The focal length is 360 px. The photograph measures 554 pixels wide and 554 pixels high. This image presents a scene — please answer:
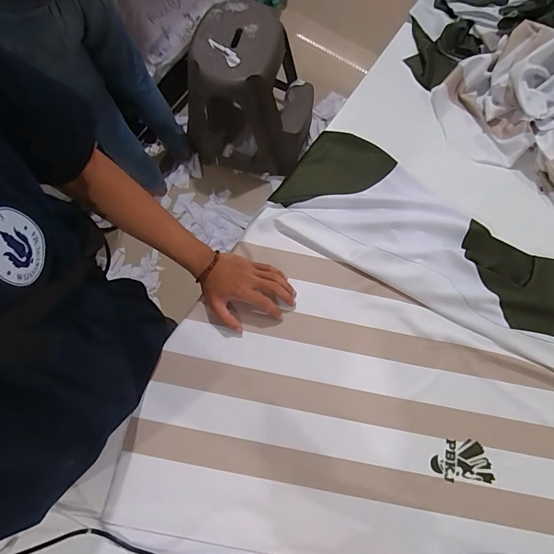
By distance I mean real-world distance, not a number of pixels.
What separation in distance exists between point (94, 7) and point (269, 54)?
0.586m

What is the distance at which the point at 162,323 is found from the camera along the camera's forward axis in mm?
621

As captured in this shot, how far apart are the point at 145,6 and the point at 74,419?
1663 mm

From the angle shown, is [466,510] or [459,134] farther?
[459,134]

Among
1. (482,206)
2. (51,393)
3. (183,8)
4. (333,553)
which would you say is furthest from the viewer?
(183,8)

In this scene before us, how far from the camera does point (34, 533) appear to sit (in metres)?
0.500

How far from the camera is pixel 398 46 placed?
0.798m

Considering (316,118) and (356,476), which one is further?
(316,118)

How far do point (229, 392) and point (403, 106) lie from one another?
26.82 inches

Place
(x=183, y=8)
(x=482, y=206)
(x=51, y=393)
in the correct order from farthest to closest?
(x=183, y=8) > (x=482, y=206) > (x=51, y=393)

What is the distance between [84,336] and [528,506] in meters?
0.676

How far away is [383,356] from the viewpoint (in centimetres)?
60.8

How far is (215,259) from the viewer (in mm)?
615

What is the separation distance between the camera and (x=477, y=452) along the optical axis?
0.566 metres

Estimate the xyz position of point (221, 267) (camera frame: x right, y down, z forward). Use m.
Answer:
(-0.092, -0.015, 0.602)

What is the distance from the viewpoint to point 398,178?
69.8 cm

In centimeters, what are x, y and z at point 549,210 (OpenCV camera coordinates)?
(52.2, -12.7, 69.1)

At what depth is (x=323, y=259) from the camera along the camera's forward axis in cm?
65.6

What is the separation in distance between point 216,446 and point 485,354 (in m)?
0.465

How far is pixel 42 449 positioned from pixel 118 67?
122.4cm

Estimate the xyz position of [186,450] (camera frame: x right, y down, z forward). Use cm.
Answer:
(-14.0, 26.9, 56.1)

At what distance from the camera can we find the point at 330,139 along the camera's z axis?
2.357 ft

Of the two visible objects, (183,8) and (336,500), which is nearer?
(336,500)
